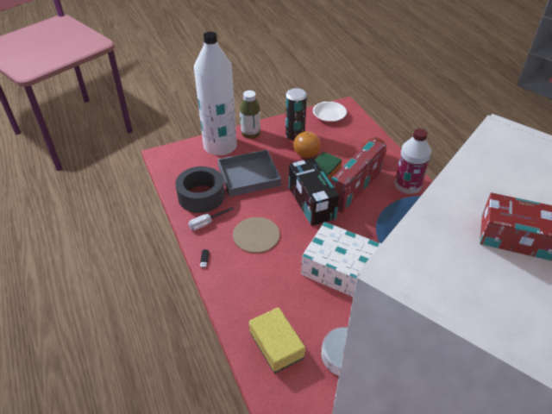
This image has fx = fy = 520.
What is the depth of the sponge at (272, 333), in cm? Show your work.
Physical size ≈ 10.2 cm
Opposite edges: (262, 315), (291, 364)
Apparent size = sqrt((291 - 262)^2 + (364 - 315)^2) = 57 px
Depth = focal length * physical size / apparent size = 520 * 10.2 / 57 = 93.1 cm
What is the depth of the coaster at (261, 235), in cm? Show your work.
Physical size ≈ 10.1 cm
Opposite edges: (233, 235), (279, 235)
Apparent size = 279 - 233 = 46 px
Depth = focal length * physical size / apparent size = 520 * 10.1 / 46 = 114.2 cm
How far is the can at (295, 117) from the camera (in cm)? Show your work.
Physical size ≈ 13.7 cm
Opposite edges: (294, 140), (297, 88)
Apparent size = sqrt((297 - 294)^2 + (140 - 88)^2) = 52 px
Depth = focal length * physical size / apparent size = 520 * 13.7 / 52 = 137.0 cm
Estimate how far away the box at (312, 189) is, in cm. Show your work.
Physical size ≈ 15.6 cm
Opposite edges: (296, 162), (331, 220)
Apparent size = sqrt((331 - 296)^2 + (220 - 162)^2) = 68 px
Depth = focal length * physical size / apparent size = 520 * 15.6 / 68 = 119.3 cm
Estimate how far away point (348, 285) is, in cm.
103.1
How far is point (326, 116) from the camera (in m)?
1.473
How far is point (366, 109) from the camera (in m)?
2.673
